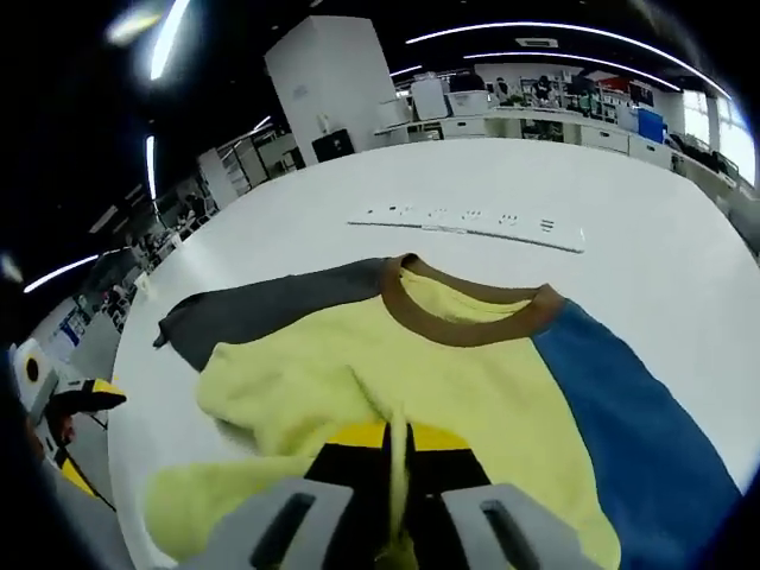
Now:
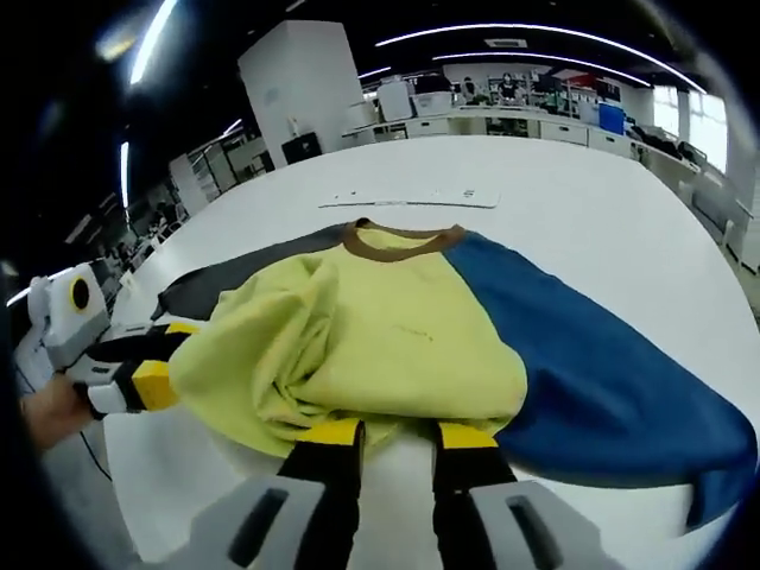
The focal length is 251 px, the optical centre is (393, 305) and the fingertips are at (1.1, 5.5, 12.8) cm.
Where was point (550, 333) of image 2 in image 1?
[653, 485]
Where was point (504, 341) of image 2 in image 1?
[602, 507]
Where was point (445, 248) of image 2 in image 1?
[536, 331]
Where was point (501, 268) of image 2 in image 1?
[606, 372]
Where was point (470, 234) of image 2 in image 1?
[570, 306]
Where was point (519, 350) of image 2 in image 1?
[617, 523]
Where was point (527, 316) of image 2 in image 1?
[631, 458]
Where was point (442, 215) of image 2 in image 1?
[514, 257]
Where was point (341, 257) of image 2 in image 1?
[380, 322]
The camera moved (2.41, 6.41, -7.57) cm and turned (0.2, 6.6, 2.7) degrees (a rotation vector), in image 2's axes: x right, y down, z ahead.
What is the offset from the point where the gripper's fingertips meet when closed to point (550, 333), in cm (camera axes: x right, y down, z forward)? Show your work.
In image 1: (653, 485)
Lens distortion: too large to triangulate
Depth by eye ≈ 13.8 cm
Right of the camera ≈ 10.1 cm
Down from the camera ≈ 1.8 cm
From the fingertips = (right, down, depth) − fingertips = (10.1, 1.8, 13.8) − (1.1, 5.5, 12.8) = (9.0, -3.7, 1.0) cm
Between the fingers? no
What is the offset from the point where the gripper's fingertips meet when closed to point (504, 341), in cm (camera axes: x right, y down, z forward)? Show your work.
In image 1: (602, 507)
Lens distortion: too large to triangulate
Depth by eye ≈ 14.2 cm
Right of the camera ≈ 6.8 cm
Down from the camera ≈ 2.2 cm
From the fingertips = (right, down, depth) − fingertips = (6.8, 2.2, 14.2) − (1.1, 5.5, 12.8) = (5.7, -3.3, 1.4) cm
Between the fingers? no
